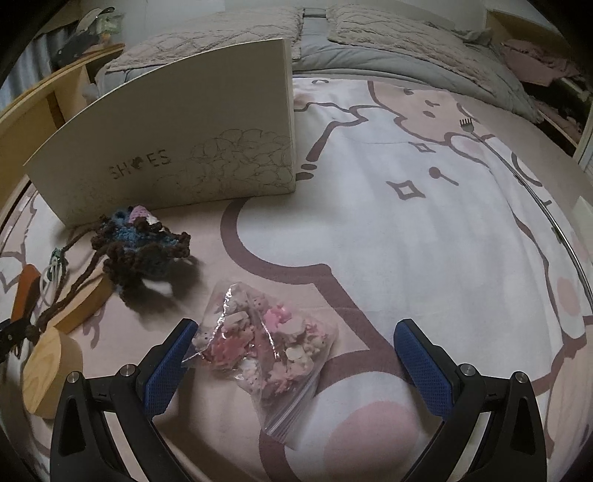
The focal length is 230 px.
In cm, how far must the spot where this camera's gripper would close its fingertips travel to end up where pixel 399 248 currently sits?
7.4

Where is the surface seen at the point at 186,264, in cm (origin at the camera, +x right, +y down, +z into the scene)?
(-6.9, 0.6, 13.1)

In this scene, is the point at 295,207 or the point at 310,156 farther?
the point at 310,156

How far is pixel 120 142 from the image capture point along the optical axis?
113 mm

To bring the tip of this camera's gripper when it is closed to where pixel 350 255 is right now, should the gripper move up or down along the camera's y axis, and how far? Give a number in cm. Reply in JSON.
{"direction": "up", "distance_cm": 3.6}

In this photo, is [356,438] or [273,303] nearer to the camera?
[356,438]

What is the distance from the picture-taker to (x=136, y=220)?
10.3 centimetres

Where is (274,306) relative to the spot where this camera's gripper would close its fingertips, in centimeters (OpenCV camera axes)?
(-1.3, -1.0, -1.6)

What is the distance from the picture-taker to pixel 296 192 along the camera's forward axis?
168 mm

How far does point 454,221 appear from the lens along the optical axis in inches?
5.74

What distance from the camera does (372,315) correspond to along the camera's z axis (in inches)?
4.32

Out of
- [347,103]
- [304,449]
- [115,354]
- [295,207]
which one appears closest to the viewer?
[304,449]

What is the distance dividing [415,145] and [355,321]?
0.22 meters

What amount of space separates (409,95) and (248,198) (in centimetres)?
39.7

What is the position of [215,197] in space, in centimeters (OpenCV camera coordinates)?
(-6.5, -4.5, 16.8)

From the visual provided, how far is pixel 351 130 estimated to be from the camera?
23.2 centimetres

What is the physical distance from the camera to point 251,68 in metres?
0.09

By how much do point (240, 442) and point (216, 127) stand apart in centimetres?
17.2

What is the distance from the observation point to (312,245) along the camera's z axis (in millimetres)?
137

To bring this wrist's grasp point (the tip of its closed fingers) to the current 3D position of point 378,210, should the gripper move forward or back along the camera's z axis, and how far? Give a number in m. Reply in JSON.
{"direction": "forward", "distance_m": 0.024}

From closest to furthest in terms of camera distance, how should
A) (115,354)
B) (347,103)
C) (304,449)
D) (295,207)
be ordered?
(304,449)
(115,354)
(295,207)
(347,103)

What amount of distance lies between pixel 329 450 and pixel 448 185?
0.720ft

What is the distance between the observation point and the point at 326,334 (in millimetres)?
105

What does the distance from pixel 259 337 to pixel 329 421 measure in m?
0.05

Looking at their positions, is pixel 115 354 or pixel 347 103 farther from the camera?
pixel 347 103

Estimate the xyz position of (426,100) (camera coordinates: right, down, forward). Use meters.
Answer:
(0.251, -0.301, 0.320)

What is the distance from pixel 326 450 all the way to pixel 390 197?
16.8 centimetres
